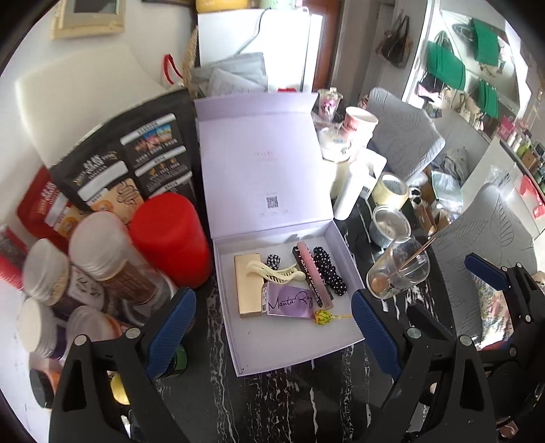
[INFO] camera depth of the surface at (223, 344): 0.30 meters
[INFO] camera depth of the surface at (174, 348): 0.08 meters
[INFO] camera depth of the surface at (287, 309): 0.30 meters
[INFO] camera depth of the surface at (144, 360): 0.06 meters
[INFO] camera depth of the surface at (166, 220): 0.25 meters
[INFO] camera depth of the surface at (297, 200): 0.37 meters
